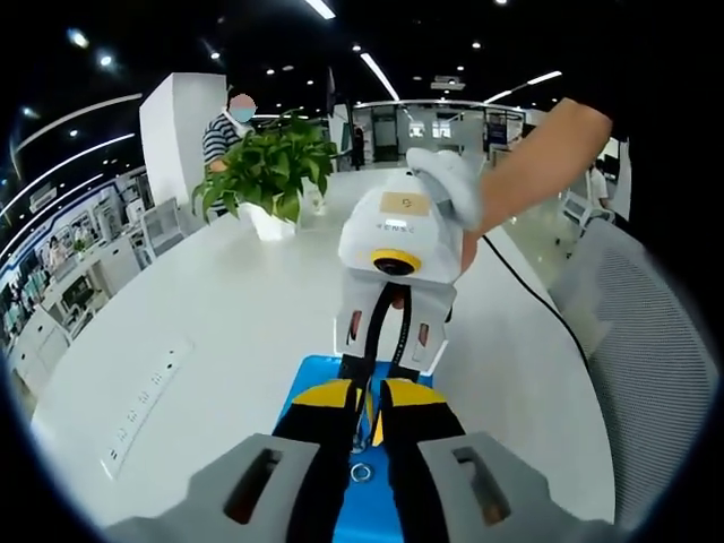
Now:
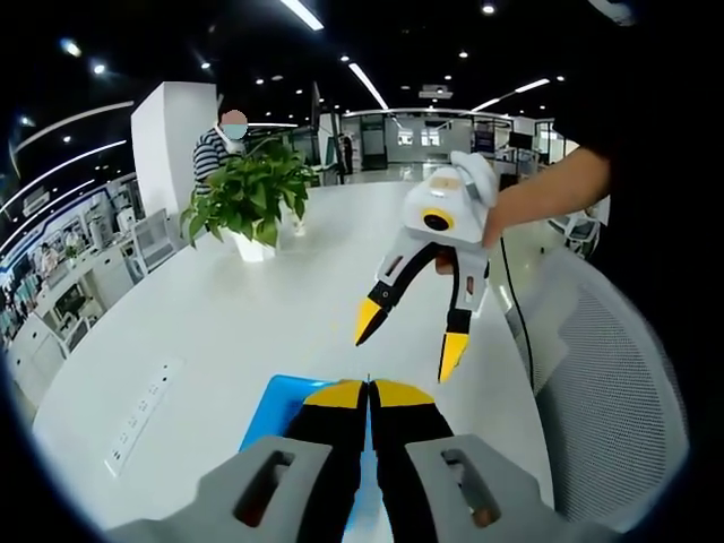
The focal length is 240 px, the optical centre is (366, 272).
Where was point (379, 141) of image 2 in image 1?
[391, 133]
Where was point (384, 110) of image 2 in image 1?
[395, 101]
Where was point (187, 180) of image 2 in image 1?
[196, 169]
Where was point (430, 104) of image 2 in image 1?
[442, 96]
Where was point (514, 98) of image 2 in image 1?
[526, 91]
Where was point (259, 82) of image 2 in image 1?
[270, 72]
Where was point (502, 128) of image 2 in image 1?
[515, 120]
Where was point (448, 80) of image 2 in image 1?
[460, 71]
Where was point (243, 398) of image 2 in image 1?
[263, 385]
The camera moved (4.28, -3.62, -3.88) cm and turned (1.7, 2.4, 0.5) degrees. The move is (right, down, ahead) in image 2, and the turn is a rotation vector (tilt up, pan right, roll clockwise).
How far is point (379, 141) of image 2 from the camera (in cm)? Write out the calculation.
In image 1: (391, 133)
Lens distortion: too large to triangulate
Depth by eye ≈ 567.1 cm
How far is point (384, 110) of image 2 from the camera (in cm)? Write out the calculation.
In image 1: (395, 101)
Lens distortion: too large to triangulate
Depth by eye ≈ 521.5 cm
